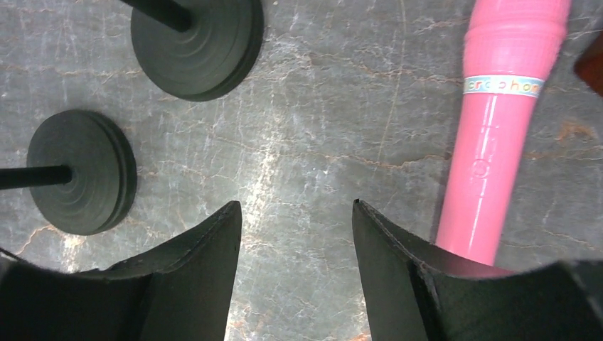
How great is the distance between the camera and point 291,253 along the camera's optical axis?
23.7 centimetres

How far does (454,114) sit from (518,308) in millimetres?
180

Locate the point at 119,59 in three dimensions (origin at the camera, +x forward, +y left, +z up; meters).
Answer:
(0.264, 0.156, 0.097)

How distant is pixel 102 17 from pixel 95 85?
0.059 meters

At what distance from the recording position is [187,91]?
0.766 feet

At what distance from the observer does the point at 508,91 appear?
0.512 feet

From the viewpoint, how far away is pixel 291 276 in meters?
0.238

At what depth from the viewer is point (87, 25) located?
27.1 cm

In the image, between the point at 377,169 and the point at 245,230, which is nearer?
the point at 377,169

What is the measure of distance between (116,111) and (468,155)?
278 mm

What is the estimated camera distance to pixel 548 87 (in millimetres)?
183

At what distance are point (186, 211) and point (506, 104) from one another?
237 mm

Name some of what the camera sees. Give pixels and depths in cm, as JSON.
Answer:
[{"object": "floor", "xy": [419, 160], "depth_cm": 20.6}]

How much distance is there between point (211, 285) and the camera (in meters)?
0.098

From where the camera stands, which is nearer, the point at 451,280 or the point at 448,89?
the point at 451,280

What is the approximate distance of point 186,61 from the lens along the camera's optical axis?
0.748ft

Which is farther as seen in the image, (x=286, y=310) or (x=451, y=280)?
(x=286, y=310)

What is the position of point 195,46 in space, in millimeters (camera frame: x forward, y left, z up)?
(224, 77, 92)
